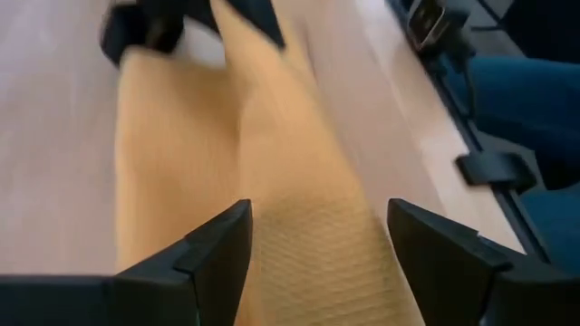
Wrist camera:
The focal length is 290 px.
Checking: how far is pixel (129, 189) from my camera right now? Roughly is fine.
0.15 m
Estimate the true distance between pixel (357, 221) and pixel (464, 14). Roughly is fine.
0.27 m
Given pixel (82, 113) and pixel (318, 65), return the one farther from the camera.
pixel (318, 65)
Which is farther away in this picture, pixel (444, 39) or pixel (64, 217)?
pixel (444, 39)
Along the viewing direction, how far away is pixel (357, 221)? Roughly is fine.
0.12 m
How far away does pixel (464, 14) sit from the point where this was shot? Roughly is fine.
0.28 m
